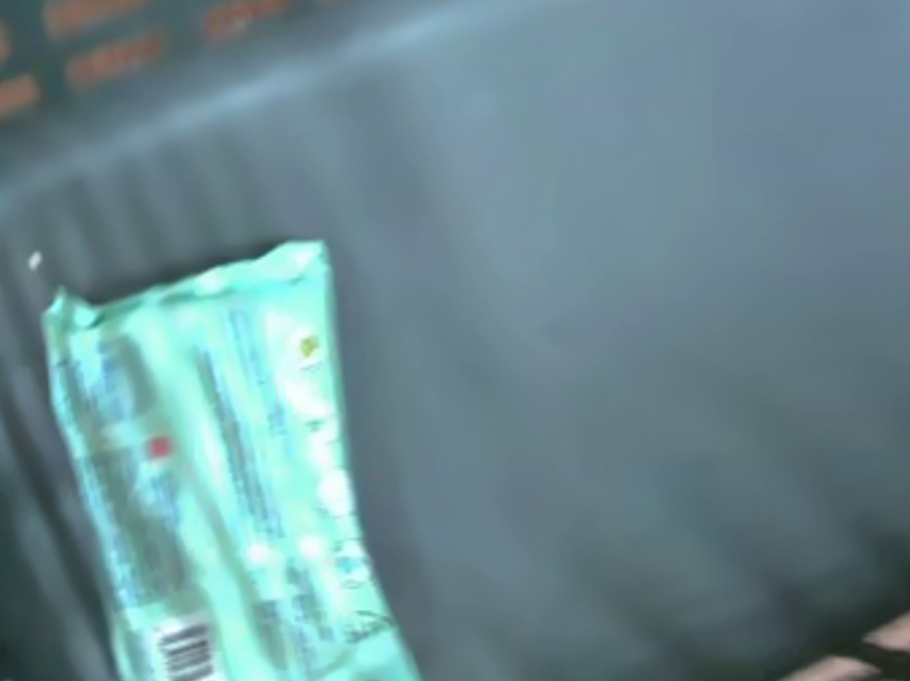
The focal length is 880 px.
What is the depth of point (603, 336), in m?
0.269
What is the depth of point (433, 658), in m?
0.256
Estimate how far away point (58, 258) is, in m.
0.252
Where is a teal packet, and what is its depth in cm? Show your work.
Location: (255, 636)
Opposite edges: (91, 529), (347, 473)
Span in the image = √((347 - 91)² + (529 - 473)²) = 262 px
Actual span ≈ 6.8 cm
Distance = focal length × actual span / span in the image = 880 × 6.8 / 262 = 22.8 cm
